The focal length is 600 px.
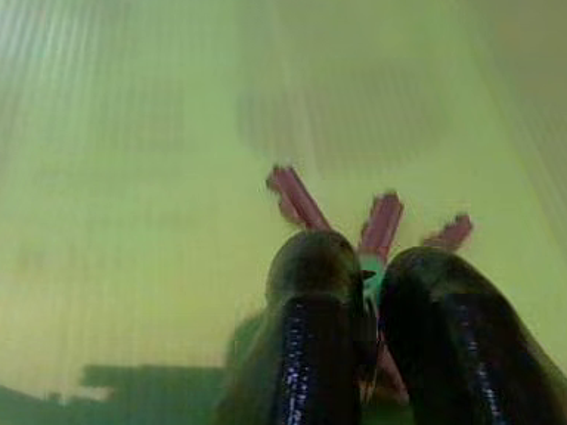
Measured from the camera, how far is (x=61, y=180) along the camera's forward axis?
134 mm

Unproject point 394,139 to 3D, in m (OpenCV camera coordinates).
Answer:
(0.028, -0.018, 0.148)

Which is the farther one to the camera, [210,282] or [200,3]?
[200,3]

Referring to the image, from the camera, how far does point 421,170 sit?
0.14 meters

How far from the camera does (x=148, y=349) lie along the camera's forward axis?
0.365 ft

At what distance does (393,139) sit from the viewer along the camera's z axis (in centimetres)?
14.8

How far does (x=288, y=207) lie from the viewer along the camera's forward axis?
0.13 m

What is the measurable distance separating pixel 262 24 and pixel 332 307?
0.389 ft

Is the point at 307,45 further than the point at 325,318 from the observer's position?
Yes

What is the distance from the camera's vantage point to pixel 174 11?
0.570 ft

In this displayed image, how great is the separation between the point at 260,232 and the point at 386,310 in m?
0.04

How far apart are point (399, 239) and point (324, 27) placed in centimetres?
7.7

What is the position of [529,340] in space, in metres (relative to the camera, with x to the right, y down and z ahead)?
(0.030, 0.015, 0.069)

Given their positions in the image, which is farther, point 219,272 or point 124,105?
point 124,105

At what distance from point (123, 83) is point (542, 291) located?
111 mm

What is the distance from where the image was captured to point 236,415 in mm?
67

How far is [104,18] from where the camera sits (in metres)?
0.17
